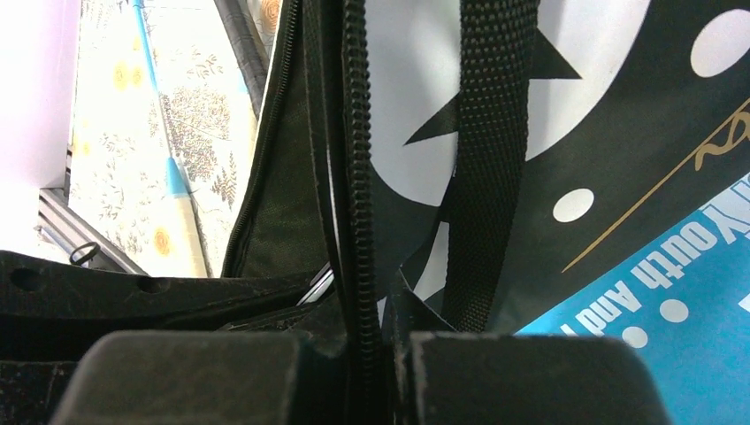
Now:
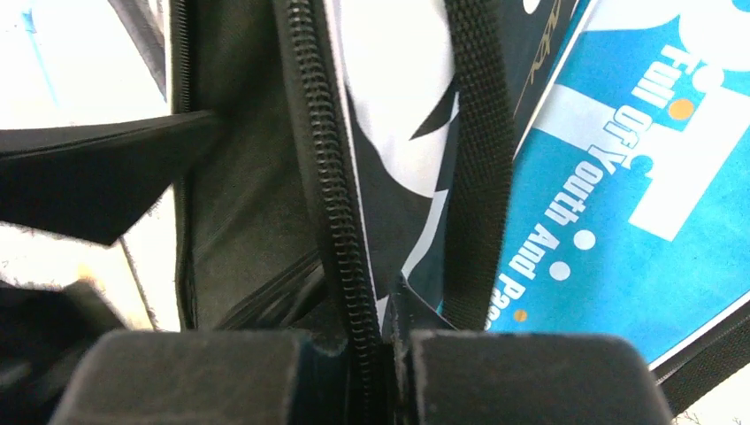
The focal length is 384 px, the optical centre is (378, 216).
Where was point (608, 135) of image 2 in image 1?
[736, 197]
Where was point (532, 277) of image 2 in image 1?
hidden
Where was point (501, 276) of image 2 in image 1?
[566, 327]
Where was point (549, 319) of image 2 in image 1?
hidden
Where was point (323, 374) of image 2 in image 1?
on the gripper
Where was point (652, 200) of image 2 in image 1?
out of view
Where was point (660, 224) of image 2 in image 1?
out of view
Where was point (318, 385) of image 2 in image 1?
on the gripper
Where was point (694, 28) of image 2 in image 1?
out of view
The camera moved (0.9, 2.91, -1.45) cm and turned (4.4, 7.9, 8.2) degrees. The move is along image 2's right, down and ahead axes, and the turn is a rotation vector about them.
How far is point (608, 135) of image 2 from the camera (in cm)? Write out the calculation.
In image 1: (736, 197)
Lens distortion: small
Without the rotation = (736, 197) rotated by (-4.4, -7.9, -8.2) degrees = (643, 185)
Shift in y = 185 - 135 = 50 px
Pixels from centre = 185 - 216 = -31 px
Depth = (focal length * move down - pixels from centre * move ahead) / shift = (384 * 2.91 - (-31) * (-1.45)) / 50 = (1117.44 - 44.95) / 50 = 1072.49 / 50 = 21.4 cm
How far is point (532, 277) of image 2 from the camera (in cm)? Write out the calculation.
In image 1: hidden, so can't triangulate
Depth: about 23.7 cm
